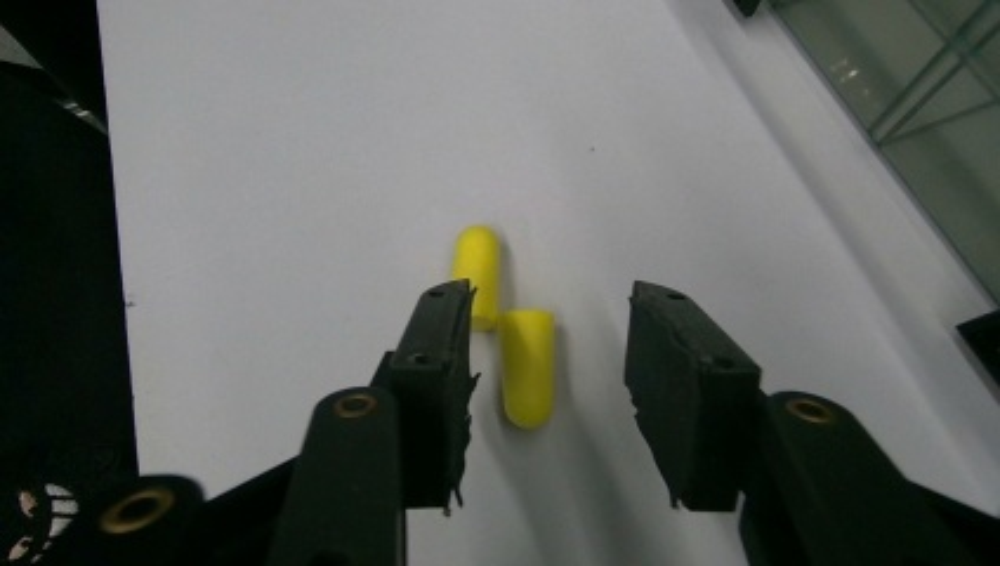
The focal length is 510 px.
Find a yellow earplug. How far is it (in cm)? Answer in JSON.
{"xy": [527, 324], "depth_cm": 11.0}
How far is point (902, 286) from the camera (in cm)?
11.3
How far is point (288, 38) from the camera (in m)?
0.162
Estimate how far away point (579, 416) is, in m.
0.113
